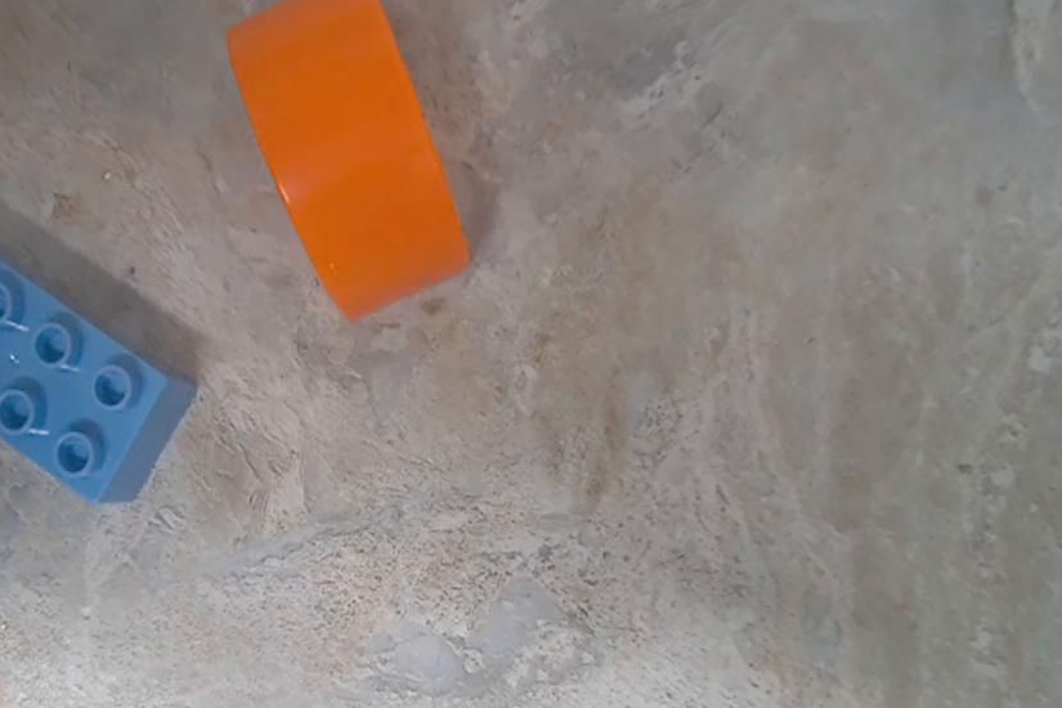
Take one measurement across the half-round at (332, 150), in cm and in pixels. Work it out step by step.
Physical span ≈ 3.2 cm
Endpoints: (271, 174), (423, 115)
Span in pixels = √((423 − 271)² + (174 − 115)²) = 163 px
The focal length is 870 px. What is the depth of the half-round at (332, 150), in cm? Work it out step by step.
Distance from the camera = focal length × physical span ÷ span in pixels = 870 × 3.2 ÷ 163 = 17.1 cm
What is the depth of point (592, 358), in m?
0.202
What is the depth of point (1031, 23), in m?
0.191
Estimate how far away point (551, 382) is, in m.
0.203
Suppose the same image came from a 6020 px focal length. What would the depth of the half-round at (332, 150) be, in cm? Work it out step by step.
Distance from the camera = focal length × physical span ÷ span in pixels = 6020 × 3.2 ÷ 163 = 118.2 cm
